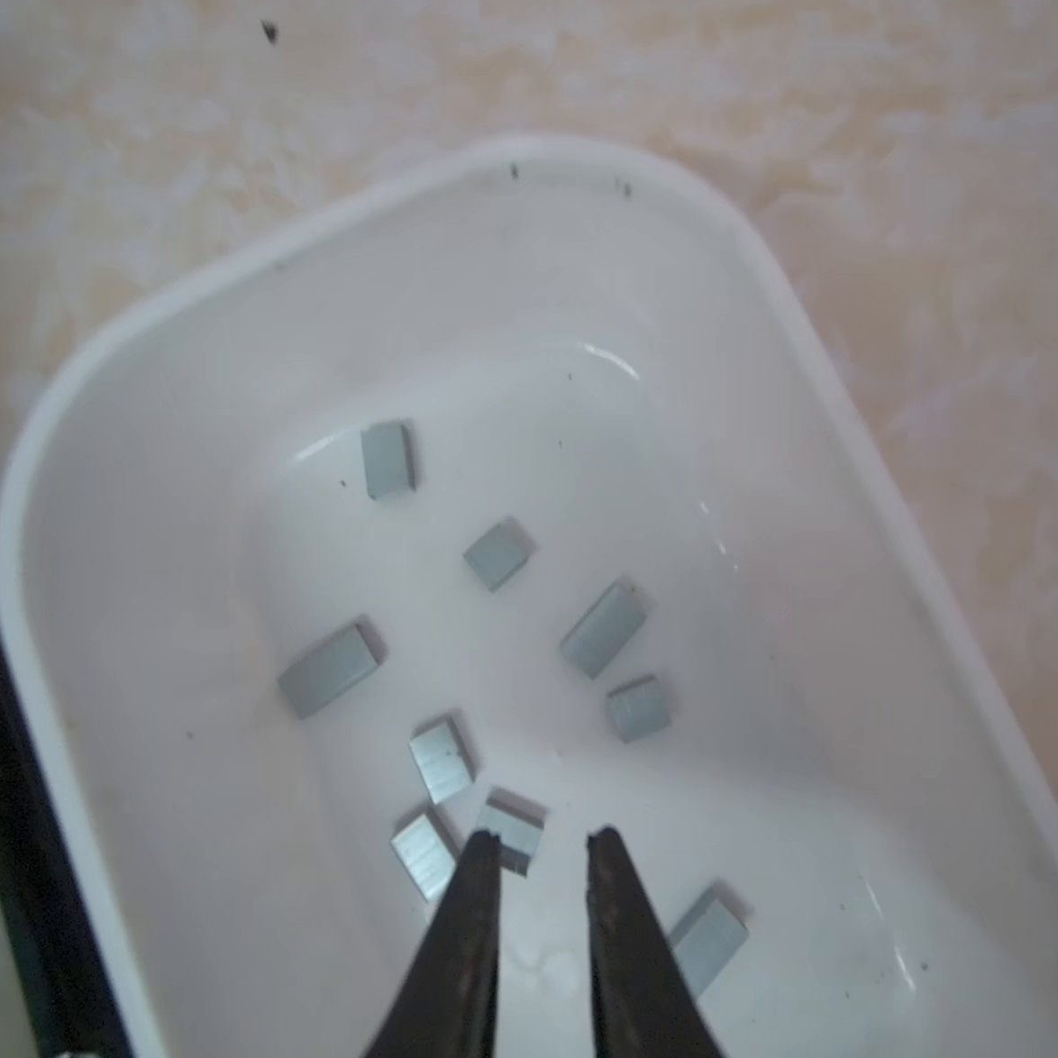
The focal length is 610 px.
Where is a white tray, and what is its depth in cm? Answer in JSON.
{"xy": [543, 301], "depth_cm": 16.3}
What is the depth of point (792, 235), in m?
0.191
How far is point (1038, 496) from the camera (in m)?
0.181
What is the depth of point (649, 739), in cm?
17.1
